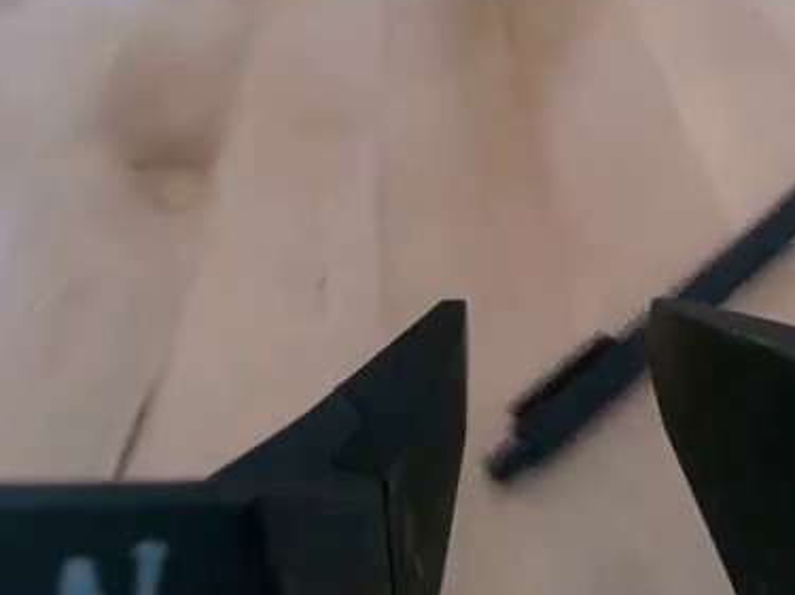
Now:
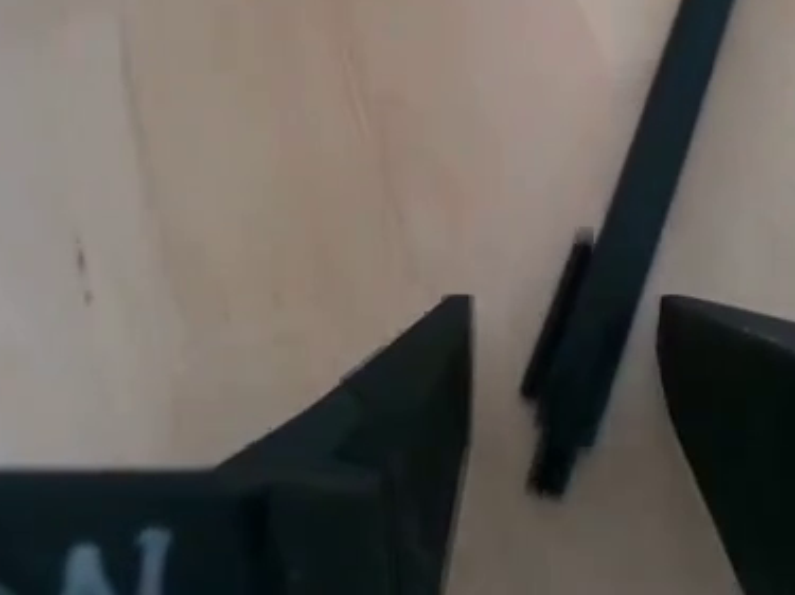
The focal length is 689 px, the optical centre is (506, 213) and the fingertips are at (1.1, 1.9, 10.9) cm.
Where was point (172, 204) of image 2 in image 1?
[400, 263]
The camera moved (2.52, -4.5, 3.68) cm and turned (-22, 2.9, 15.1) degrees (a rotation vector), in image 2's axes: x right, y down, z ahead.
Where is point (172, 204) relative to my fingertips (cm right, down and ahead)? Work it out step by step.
In image 1: (400, 263)
Lens distortion: small
Without the rotation = (400, 263) rotated by (22, -2.9, -15.1) degrees = (340, 27)
Parallax in y = 27 − 204 = -177 px
Pixels from centre = 27 − 213 = -186 px
Depth = (focal length × move down − pixels from centre × move ahead) ÷ parallax = (689 × (-4.5) − (-186) × 3.68) ÷ (-177) = (-3100.5 − (-684.48)) ÷ (-177) = -2416.02 ÷ (-177) = 13.6 cm
Right of the camera = (x − centre x) × depth ÷ focal length = (172 − 506) × 13.6 ÷ 689 = -6.6 cm
Down from the camera = (y − centre y) × depth ÷ focal length = (204 − 213) × 13.6 ÷ 689 = -0.2 cm
Offset = (right, down, depth) − fingertips = (-6.6, -0.2, 13.6) − (1.1, 1.9, 10.9) = (-7.7, -2.1, 2.7) cm
Between the fingers? no
